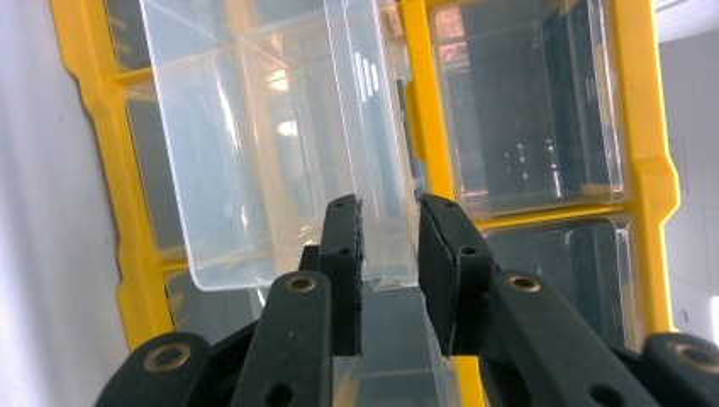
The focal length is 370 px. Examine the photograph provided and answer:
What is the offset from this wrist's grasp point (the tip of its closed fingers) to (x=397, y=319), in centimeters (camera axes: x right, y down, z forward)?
(1.4, 6.1, 10.1)

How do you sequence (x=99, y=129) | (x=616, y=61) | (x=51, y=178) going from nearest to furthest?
1. (x=616, y=61)
2. (x=51, y=178)
3. (x=99, y=129)

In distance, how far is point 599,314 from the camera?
0.195 meters

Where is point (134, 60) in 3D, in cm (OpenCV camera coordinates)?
(-13.8, -8.8, 22.6)

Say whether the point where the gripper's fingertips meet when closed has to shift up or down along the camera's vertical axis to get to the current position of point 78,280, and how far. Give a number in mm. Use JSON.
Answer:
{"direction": "down", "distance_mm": 38}

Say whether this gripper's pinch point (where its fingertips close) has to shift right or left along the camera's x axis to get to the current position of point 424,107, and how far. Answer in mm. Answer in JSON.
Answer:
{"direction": "right", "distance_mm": 26}

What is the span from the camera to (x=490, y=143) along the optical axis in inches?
7.77

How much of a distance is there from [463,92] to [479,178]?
1.85 inches

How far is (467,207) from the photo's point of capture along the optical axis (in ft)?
0.660

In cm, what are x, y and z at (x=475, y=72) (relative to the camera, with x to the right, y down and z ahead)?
(6.2, -6.9, 19.5)

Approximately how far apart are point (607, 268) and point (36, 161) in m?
0.307

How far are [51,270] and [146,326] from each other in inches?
2.40

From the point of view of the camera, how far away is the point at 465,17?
19.2cm

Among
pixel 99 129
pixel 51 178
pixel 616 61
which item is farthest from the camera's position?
pixel 99 129

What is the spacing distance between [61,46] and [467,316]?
0.886 feet

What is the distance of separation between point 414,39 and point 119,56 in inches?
7.15

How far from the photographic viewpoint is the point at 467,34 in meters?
0.193

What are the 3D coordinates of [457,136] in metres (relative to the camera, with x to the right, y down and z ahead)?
(0.053, -0.036, 0.199)

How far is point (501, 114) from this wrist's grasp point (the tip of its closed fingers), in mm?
119

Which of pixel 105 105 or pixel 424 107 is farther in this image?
pixel 105 105

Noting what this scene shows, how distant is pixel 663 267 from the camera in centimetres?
17.5

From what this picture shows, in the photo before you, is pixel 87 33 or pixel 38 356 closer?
pixel 38 356

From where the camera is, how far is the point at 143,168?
23.2 centimetres

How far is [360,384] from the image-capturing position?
223mm

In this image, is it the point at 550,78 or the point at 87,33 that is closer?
the point at 550,78

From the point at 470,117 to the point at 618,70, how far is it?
7.0 cm

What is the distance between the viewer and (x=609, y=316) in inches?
7.55
